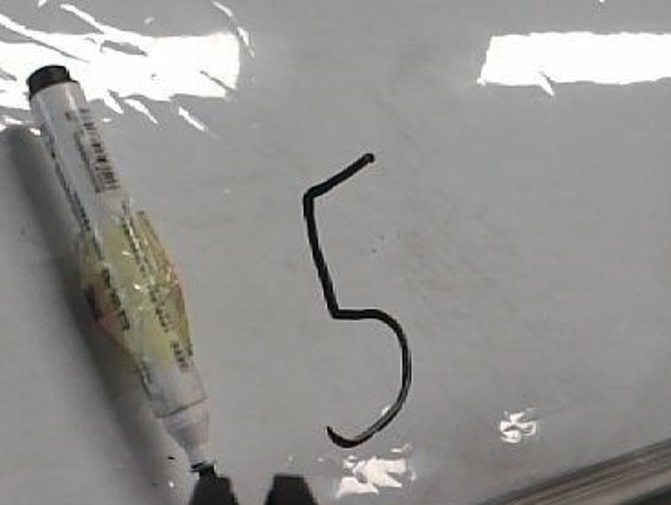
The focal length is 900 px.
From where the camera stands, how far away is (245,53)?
0.31 meters

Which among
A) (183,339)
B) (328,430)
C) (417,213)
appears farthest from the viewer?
(417,213)

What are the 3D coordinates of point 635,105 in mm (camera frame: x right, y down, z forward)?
(134, -66, 424)

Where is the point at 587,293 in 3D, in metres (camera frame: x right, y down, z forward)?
(0.101, 0.017, 0.375)

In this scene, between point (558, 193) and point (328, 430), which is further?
point (558, 193)

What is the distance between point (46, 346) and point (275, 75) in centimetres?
12.6

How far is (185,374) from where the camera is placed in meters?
0.24

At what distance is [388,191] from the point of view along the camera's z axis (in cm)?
32.9

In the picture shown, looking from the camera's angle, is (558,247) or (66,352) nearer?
(66,352)

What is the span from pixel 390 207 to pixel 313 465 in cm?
9.8

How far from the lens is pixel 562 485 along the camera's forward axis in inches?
13.36

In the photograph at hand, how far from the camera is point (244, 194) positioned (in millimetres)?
293

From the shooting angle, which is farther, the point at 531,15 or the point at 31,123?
the point at 531,15

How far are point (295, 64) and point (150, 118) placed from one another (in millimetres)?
63

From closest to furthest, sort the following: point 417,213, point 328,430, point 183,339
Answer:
point 183,339 < point 328,430 < point 417,213

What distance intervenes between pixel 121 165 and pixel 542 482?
189mm

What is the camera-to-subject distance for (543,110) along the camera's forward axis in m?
0.39

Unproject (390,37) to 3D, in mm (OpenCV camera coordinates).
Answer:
(20, -81, 349)

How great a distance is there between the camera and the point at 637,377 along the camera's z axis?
1.242 feet

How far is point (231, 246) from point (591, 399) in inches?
6.41

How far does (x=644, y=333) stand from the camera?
0.39 metres

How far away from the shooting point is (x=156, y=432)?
0.26 metres
